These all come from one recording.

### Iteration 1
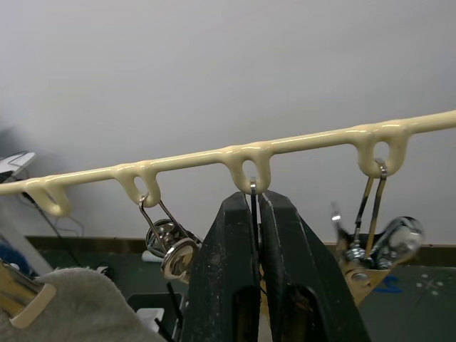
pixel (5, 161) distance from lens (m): 0.905

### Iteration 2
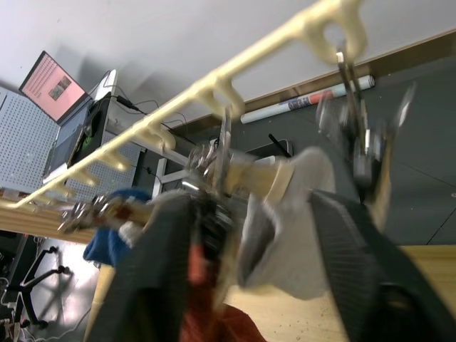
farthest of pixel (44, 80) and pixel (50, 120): pixel (50, 120)
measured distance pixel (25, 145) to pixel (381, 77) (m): 1.659
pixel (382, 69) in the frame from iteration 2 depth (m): 1.016
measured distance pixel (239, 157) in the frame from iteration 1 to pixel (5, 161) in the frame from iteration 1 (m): 1.096
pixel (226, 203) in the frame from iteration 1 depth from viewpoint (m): 0.086
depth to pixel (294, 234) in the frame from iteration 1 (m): 0.071
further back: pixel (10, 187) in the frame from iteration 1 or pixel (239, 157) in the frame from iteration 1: pixel (10, 187) in the frame from iteration 1
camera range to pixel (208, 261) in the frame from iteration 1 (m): 0.066
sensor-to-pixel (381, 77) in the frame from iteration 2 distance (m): 1.048
